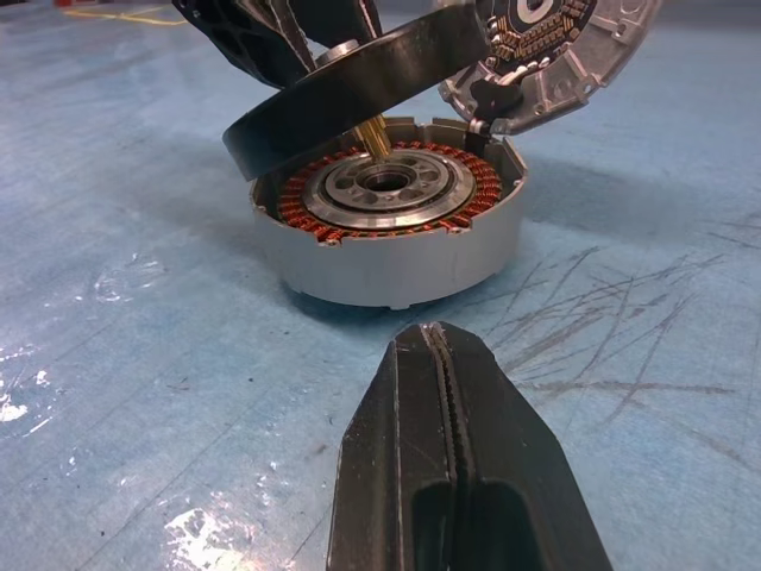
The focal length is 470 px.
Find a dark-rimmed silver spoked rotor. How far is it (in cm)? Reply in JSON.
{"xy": [358, 89], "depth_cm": 11.6}
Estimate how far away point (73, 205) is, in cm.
24.2
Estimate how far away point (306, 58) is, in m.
0.150
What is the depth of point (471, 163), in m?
0.181
